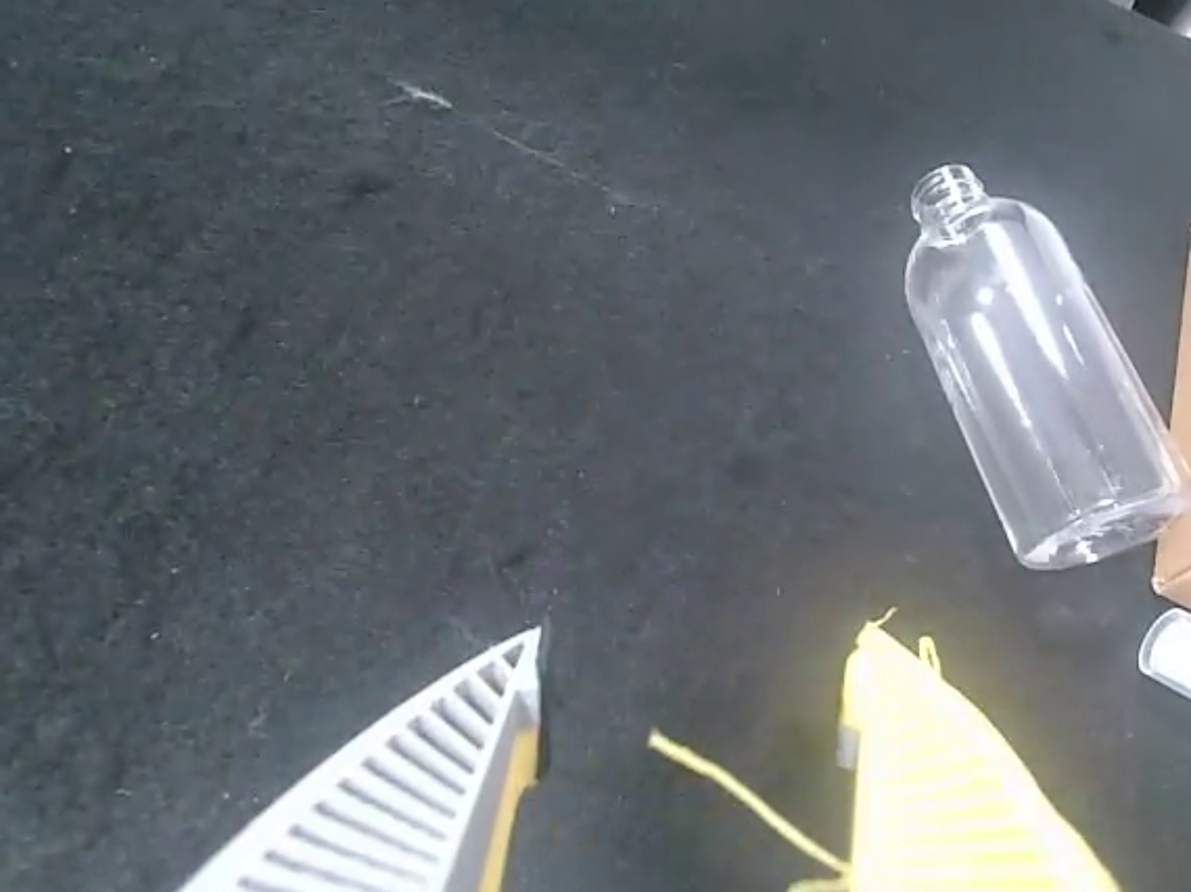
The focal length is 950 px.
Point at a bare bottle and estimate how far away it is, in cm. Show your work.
Pixel: (1045, 391)
Endpoints: (945, 165), (1117, 552)
Size in pixels = sqrt((1117 - 945)^2 + (552 - 165)^2) = 424 px
Actual size: about 10.7 cm
Depth = focal length * actual size / size in pixels = 950 * 10.7 / 424 = 24.0 cm
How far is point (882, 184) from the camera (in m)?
0.29
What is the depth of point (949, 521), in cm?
24.2
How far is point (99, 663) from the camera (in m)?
0.19
